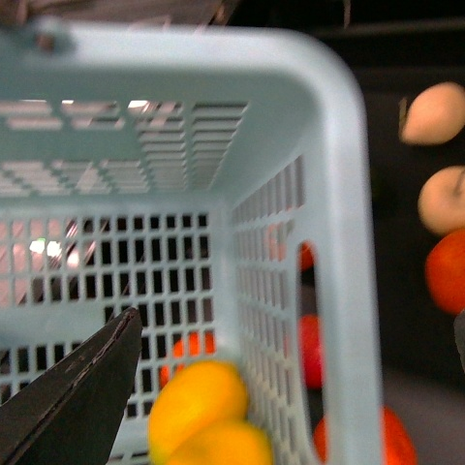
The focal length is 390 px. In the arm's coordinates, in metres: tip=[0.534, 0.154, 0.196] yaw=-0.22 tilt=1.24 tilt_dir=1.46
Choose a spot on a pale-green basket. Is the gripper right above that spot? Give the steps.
Pale-green basket: at (341, 194)
Going straight down, the gripper lands at: (338, 409)
Error right in the picture ≈ 0.017 m
Error up in the picture ≈ 0.066 m
Picture right, in the arm's axes = (cos(yaw), sin(yaw)) = (cos(-0.22), sin(-0.22)) = (0.976, -0.218)
Picture up, in the arm's axes = (-sin(yaw), cos(yaw)) = (0.218, 0.976)
Move = error right × picture right + error up × picture up = 0.017 × (0.976, -0.218) + 0.066 × (0.218, 0.976) = (0.031, 0.061) m
Target = tip + move = (0.534, 0.154) + (0.031, 0.061) = (0.565, 0.215) m
Distance to move = √(0.031² + 0.061²) = 0.068 m
Lined up (within 0.02 m)? 0.068 ≥ 0.02, so no
